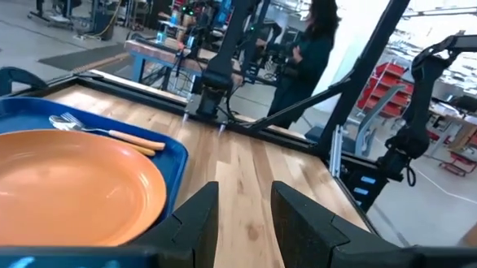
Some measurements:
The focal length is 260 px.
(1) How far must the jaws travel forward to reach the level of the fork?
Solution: Approximately 39.4 cm
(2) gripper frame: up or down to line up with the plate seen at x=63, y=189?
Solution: Down
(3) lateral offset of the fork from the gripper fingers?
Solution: 15.0 cm to the left
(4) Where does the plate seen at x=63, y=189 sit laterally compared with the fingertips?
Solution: 22.5 cm to the left
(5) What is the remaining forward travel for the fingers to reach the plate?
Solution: Approximately 21.1 cm
